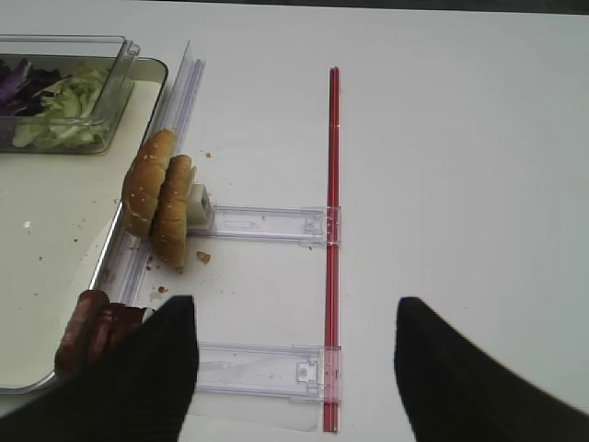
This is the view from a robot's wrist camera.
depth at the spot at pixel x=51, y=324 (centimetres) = 35
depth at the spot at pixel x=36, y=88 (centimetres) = 48
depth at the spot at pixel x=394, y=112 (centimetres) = 50
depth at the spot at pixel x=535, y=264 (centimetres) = 38
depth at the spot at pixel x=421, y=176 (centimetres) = 44
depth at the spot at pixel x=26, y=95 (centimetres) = 47
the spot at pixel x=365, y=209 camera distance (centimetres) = 42
